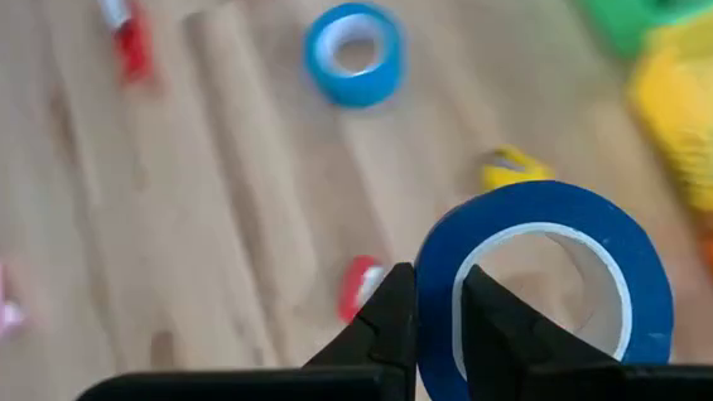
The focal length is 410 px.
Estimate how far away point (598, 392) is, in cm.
4.2
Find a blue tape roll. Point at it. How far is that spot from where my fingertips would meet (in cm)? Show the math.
Where the fingertips would meet: pixel (441, 279), depth ≈ 10.9 cm
Blue tape roll: pixel (356, 20), depth ≈ 26.3 cm
Ahead = object depth - fingertip depth = 26.3 - 10.9 = 15.4 cm
Right of the fingertips ≈ -4.0 cm
Down from the fingertips ≈ -14.1 cm
Total distance = sqrt(ahead^2 + right^2 + down^2) = sqrt(15.4^2 + (-4.0)^2 + (-14.1)^2) = 21.3 cm
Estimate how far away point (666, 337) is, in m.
0.10
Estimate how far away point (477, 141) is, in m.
0.27
